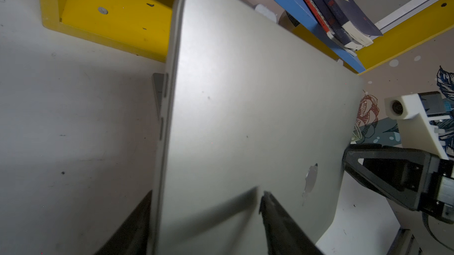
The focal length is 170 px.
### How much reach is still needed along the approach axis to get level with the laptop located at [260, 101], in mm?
16 millimetres

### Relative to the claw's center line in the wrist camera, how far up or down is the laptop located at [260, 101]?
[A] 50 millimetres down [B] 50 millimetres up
[B]

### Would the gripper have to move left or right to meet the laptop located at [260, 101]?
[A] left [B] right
[B]

